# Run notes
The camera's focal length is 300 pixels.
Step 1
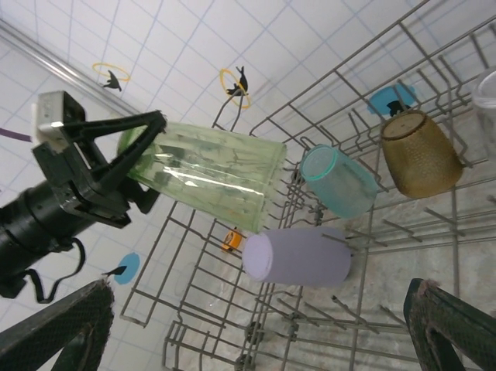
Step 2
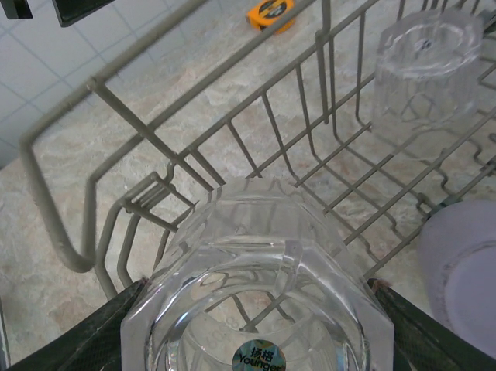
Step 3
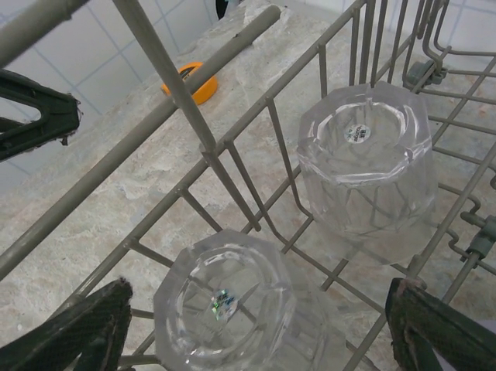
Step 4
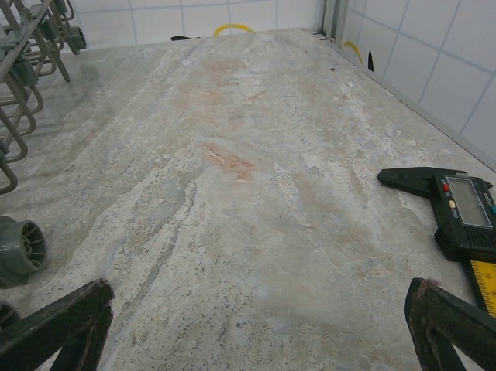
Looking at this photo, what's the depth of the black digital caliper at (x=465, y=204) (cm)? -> 17.4 centimetres.
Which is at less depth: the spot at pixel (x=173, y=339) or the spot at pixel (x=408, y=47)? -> The spot at pixel (x=173, y=339).
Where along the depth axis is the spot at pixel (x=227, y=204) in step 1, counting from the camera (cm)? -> 23.0 centimetres.
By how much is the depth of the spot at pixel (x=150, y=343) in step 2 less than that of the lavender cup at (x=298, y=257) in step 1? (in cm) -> 28.4 centimetres.
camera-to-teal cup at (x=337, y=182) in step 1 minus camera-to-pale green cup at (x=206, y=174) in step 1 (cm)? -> 15.2 centimetres.
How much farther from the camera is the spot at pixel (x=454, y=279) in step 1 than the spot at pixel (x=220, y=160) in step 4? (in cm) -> 9.1 centimetres.
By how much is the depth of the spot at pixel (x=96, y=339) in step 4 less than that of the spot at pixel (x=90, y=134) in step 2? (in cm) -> 36.5 centimetres.
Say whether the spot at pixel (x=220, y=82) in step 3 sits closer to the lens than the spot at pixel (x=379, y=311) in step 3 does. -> No.
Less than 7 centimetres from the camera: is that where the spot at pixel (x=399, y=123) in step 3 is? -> No.
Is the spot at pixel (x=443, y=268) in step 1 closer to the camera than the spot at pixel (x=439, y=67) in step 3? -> No.
